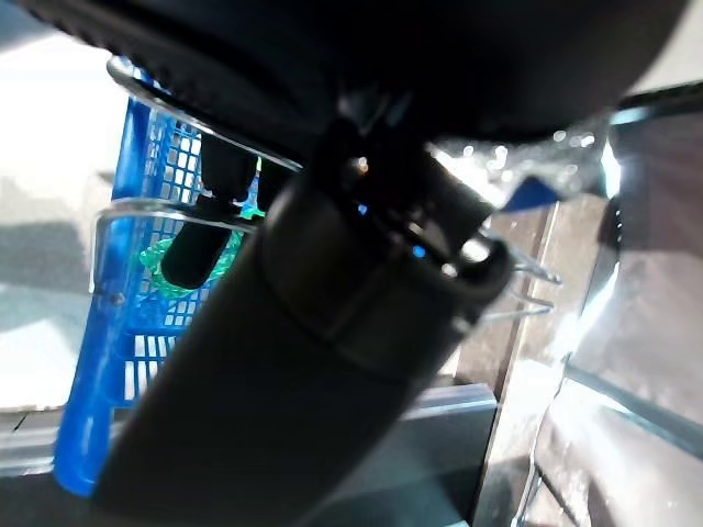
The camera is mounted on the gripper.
Between the spot at pixel [501, 227] and the spot at pixel [112, 123], the nearer to the camera turns out to be the spot at pixel [112, 123].
The spot at pixel [112, 123] and the spot at pixel [501, 227] sit about 65.2 cm from each other.
